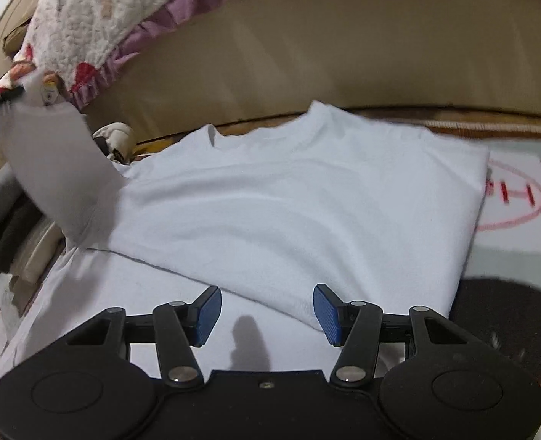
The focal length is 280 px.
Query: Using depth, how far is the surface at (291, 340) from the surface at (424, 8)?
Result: Somewhere around 31.4cm.
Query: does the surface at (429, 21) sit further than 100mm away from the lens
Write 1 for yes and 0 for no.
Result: 1
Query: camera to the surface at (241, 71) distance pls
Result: 35.6cm from the camera.
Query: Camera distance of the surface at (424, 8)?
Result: About 19.0cm from the camera.
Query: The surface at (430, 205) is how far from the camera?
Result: The camera is 16.8cm from the surface at (430, 205).
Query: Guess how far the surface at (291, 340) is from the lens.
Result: 14.9cm, roughly.
